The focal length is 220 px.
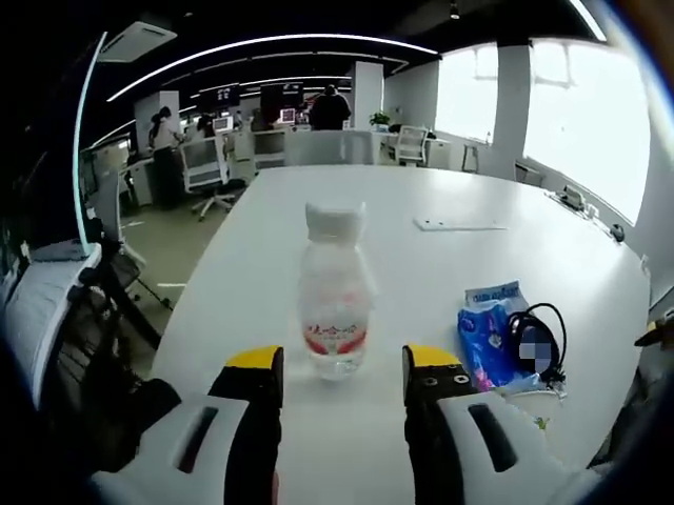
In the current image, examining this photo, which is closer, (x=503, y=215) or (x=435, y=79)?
(x=503, y=215)

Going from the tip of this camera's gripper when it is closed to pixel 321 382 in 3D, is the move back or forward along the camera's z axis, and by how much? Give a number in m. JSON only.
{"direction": "forward", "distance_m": 0.067}

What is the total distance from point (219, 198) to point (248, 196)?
2.107 m

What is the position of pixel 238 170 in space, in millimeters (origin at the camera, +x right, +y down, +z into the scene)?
(-2038, -1551, 3774)

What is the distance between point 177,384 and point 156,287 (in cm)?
170.3

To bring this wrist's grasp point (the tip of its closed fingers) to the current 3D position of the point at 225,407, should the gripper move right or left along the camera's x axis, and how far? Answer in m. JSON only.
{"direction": "left", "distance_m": 0.037}

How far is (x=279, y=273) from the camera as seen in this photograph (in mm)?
327

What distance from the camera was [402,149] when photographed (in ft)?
9.811

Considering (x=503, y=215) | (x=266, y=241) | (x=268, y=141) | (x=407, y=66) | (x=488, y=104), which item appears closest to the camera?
(x=266, y=241)

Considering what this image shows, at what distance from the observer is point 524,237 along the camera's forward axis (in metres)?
0.457

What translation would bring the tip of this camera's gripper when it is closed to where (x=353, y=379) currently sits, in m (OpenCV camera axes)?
(0.012, 0.077, 0.071)

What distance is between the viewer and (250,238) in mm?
410

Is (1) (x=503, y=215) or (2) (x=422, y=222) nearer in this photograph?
(2) (x=422, y=222)

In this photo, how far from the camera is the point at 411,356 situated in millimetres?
89

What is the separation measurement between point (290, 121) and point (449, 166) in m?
2.602

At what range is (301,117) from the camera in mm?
2890

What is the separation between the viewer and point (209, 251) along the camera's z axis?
36.6 cm

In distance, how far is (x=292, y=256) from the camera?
0.365 meters

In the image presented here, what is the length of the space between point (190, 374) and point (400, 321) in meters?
0.260

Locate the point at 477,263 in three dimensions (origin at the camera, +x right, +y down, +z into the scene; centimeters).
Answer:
(24.7, 2.3, 35.8)

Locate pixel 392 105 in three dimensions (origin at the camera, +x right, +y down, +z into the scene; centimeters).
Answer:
(138.4, -414.4, 526.6)

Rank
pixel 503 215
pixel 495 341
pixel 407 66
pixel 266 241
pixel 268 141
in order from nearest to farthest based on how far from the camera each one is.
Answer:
pixel 495 341 → pixel 266 241 → pixel 503 215 → pixel 268 141 → pixel 407 66

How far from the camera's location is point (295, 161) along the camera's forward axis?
948mm

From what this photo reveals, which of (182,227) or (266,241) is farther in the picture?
(182,227)

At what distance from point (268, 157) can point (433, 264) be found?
228.5 cm

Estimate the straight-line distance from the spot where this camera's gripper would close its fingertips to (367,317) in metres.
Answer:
0.026

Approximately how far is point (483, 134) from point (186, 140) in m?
4.059
